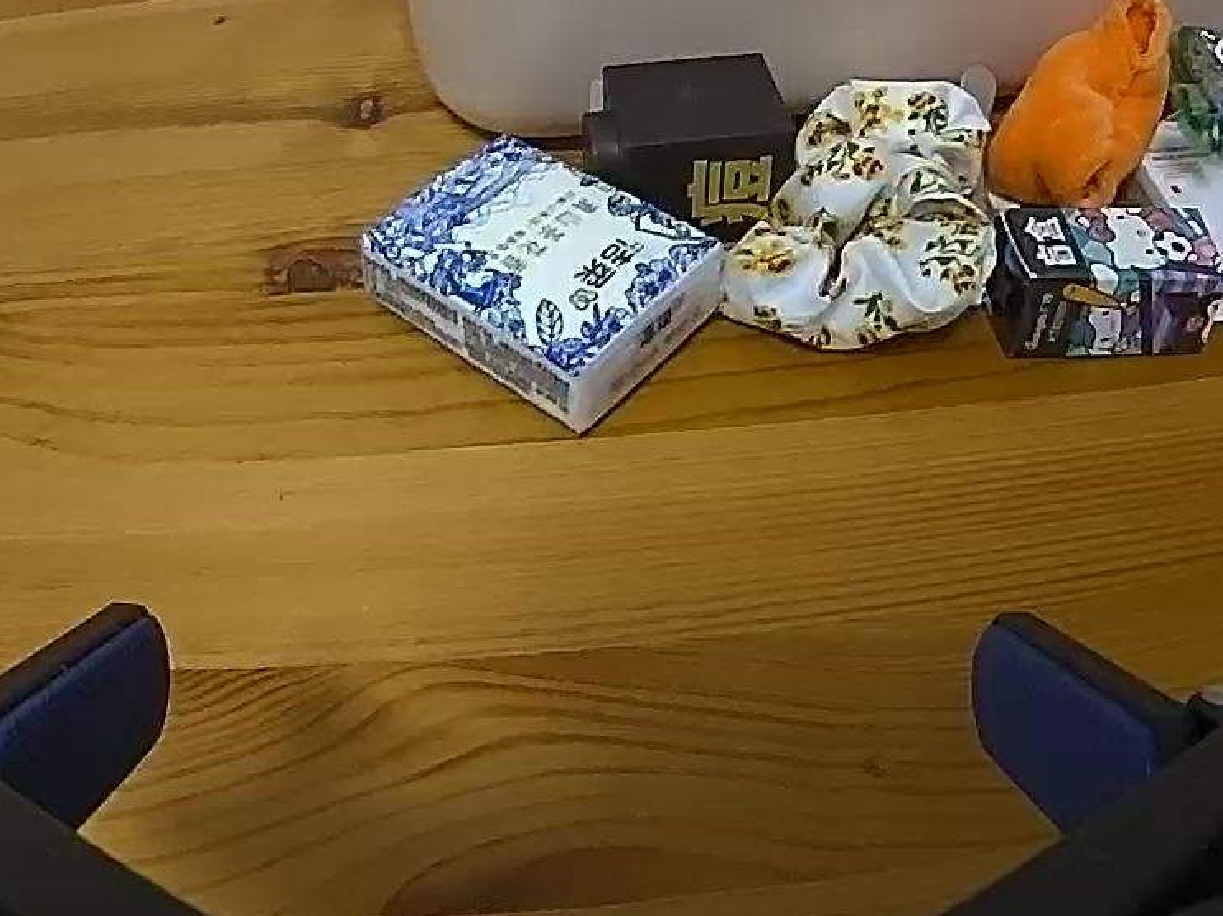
<question>For my lab report, what is the width of the blue-and-white box located at (569, 285)?
Options: 31 millimetres | 66 millimetres</question>
<answer>66 millimetres</answer>
<question>How much distance separates the camera from the blue-and-white box located at (569, 285)?
Options: 64 millimetres | 126 millimetres | 246 millimetres | 481 millimetres</question>
<answer>246 millimetres</answer>
<question>Distance of the orange cloth from the lens?
Options: 520 millimetres | 269 millimetres</question>
<answer>269 millimetres</answer>
